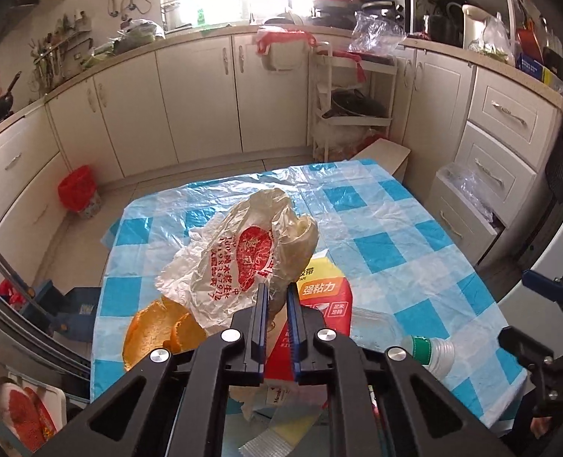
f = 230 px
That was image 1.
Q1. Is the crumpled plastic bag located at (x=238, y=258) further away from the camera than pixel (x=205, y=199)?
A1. No

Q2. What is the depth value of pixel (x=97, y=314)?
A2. 0.200 m

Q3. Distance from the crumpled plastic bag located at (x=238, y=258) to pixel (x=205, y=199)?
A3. 0.250 m

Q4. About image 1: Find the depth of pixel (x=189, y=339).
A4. 0.157 m

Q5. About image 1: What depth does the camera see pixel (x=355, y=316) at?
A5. 0.163 m

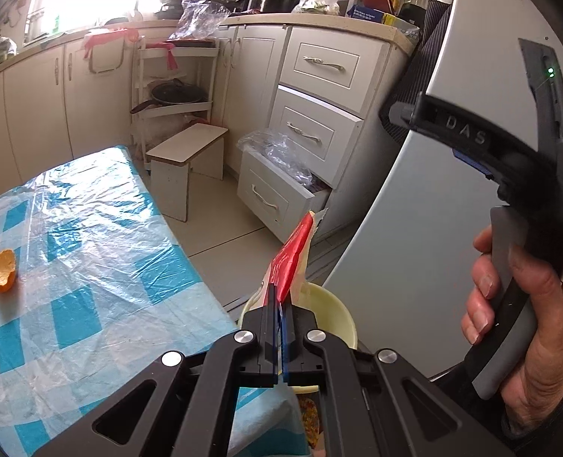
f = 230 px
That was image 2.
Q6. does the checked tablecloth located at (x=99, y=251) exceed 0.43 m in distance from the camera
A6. No

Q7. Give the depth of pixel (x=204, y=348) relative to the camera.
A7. 0.158 m

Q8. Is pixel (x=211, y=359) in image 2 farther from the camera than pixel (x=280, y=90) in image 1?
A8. No

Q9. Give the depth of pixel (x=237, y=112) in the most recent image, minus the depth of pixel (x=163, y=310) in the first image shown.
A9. 0.655 m

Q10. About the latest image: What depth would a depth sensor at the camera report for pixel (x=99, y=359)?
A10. 0.122 m

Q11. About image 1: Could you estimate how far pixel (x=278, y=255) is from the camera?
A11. 0.115 m

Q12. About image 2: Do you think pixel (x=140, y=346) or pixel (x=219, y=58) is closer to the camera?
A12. Pixel (x=140, y=346)

